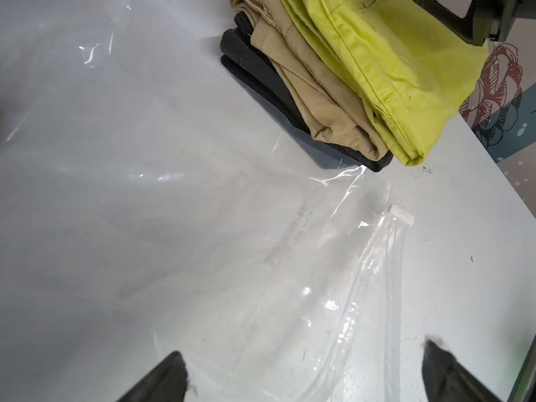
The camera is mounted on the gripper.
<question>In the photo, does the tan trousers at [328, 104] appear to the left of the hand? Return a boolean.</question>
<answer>false</answer>
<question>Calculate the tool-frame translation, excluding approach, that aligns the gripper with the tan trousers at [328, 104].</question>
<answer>Right 2.6 centimetres, up 6.7 centimetres.</answer>
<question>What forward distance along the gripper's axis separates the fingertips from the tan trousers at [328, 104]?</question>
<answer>Approx. 25.3 centimetres.</answer>
